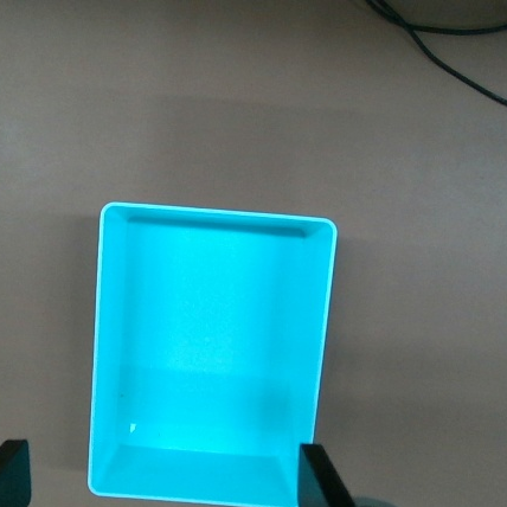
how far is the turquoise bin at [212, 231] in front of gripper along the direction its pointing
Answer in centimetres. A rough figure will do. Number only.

42

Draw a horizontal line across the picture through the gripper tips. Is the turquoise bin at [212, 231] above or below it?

above

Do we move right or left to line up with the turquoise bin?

right

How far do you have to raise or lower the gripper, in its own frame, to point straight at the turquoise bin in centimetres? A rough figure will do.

8 up

